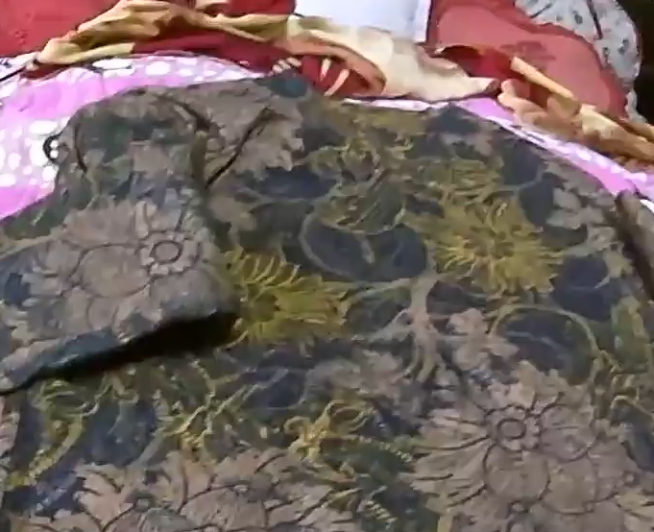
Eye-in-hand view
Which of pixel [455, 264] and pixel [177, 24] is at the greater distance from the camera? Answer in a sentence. Pixel [177, 24] is farther.
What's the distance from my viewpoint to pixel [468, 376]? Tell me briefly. Somewhere near 12 in.
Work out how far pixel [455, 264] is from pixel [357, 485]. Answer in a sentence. That's roughly 7 in.
